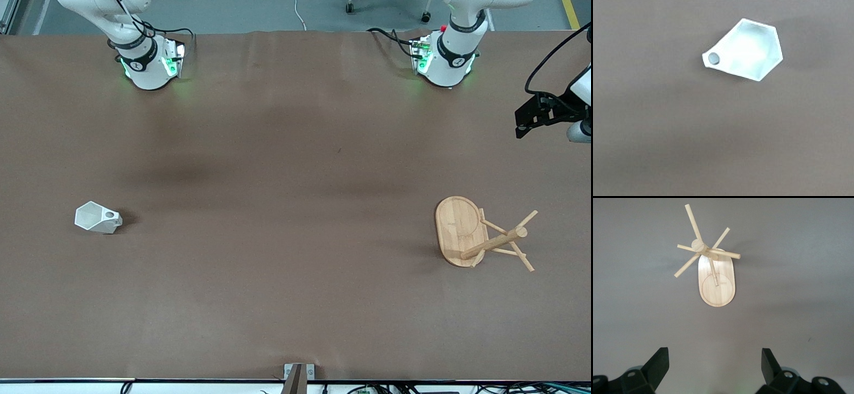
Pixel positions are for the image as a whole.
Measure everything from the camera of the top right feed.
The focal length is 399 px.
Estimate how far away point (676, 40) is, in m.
0.631
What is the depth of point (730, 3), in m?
0.622
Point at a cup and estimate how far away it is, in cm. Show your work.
Position in the image: (745, 51)
Opposite edges: (726, 72), (774, 28)
Size in the image = √((774 - 726)² + (72 - 28)²) = 65 px
Physical size ≈ 9.6 cm
Distance = focal length · physical size / size in the image = 399 · 9.6 / 65 = 58.9 cm
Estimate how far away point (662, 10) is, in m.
0.624
